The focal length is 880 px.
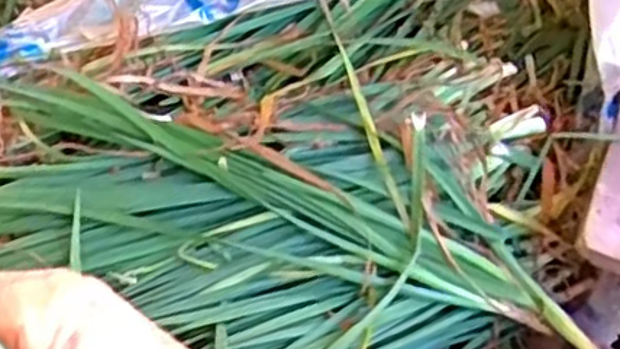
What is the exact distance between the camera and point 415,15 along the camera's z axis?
787 millimetres

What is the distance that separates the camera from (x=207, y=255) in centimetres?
52.1

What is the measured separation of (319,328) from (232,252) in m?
0.068

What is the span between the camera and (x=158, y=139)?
537 millimetres

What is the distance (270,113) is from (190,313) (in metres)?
0.149

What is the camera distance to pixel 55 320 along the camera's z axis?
233mm

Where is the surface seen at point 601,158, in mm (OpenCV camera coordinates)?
(187, -10, 579)

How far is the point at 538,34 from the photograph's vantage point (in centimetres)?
80.8

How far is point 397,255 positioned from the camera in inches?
20.80

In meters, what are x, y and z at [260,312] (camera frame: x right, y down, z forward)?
(-0.029, 0.079, 0.503)

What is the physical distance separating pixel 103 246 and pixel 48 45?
0.189m

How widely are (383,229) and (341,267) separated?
0.036 meters

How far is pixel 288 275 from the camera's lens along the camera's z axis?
514mm

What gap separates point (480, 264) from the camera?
0.540 metres

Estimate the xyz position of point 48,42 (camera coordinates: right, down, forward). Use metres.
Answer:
(-0.191, -0.096, 0.628)

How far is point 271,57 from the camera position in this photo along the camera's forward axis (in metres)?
0.682
